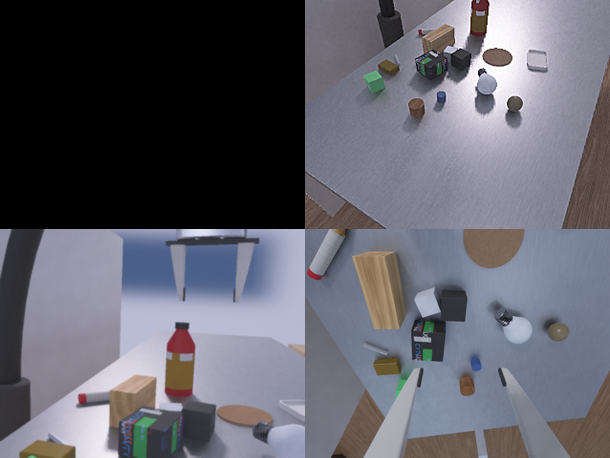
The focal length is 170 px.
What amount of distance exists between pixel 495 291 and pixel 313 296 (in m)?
0.334

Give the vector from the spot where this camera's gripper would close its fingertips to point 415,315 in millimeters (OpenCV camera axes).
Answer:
(-87, -81, 181)

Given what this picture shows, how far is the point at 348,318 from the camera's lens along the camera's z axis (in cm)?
33.5

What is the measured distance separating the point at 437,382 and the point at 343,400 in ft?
1.627

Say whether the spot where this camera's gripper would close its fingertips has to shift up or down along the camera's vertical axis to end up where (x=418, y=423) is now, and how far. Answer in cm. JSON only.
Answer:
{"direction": "down", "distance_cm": 24.0}

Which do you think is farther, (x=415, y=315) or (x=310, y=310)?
(x=310, y=310)

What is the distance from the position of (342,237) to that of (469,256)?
19.4 centimetres

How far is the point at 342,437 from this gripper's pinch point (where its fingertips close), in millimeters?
2812

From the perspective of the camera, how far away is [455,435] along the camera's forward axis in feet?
7.608

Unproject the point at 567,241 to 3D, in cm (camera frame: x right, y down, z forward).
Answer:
(18.2, -16.8, 27.9)

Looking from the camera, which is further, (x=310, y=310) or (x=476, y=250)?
(x=310, y=310)

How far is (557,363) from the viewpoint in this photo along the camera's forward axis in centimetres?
43.4

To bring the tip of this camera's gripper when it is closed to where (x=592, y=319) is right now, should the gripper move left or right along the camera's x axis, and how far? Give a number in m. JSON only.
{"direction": "right", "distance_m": 0.288}

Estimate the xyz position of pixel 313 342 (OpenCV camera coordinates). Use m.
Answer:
(-0.504, -0.004, 0.590)

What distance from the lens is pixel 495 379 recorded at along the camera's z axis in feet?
1.495

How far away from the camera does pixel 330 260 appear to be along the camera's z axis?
26.7 cm

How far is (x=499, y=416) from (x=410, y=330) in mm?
411

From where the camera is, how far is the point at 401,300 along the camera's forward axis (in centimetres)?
30.5

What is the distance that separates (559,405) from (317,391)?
80.7 centimetres

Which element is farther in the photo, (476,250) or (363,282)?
(476,250)

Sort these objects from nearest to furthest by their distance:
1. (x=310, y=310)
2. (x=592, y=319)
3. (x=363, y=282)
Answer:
1. (x=363, y=282)
2. (x=592, y=319)
3. (x=310, y=310)

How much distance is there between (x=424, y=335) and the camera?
1.025 feet

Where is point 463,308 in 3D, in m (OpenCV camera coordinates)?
(0.009, -0.061, 0.289)

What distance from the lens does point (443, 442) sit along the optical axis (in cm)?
239.7

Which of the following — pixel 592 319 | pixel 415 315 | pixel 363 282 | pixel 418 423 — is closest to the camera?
pixel 363 282

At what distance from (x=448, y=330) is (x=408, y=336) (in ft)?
0.285

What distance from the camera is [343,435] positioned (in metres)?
2.171
